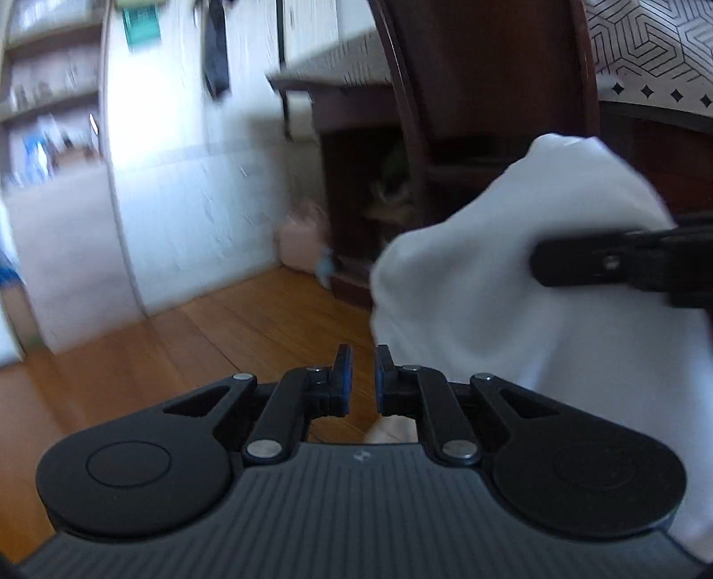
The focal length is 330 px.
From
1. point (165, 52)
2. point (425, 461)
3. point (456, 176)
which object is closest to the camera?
point (425, 461)

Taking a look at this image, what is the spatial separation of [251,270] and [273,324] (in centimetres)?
52.2

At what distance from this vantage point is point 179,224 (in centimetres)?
113.5

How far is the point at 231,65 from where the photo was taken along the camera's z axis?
3.476 feet

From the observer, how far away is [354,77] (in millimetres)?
731

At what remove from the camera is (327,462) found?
0.197ft

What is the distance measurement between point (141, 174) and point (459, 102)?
108.2cm

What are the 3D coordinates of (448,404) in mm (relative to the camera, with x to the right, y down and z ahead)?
(21, 31, 77)

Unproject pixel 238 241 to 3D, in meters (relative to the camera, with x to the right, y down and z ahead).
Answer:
(-0.543, -0.173, 1.353)

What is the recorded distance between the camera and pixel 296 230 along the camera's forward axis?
1.340 m

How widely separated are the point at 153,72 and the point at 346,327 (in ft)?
3.846

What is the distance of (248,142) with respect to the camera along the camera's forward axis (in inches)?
49.13

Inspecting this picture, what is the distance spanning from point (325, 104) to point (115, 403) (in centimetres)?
105.1

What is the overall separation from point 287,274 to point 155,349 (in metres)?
0.672

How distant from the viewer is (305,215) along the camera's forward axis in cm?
135.9

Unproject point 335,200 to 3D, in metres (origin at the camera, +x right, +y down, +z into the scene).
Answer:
(-0.098, -0.285, 1.130)

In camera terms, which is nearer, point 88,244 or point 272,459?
point 272,459

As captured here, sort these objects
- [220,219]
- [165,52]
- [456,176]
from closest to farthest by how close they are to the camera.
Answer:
[456,176]
[165,52]
[220,219]

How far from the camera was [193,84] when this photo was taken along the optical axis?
0.985 metres

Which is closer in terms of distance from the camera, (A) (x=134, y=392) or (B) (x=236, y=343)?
(A) (x=134, y=392)

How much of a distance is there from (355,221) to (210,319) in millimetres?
628

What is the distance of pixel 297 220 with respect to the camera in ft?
4.486

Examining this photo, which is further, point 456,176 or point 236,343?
point 236,343
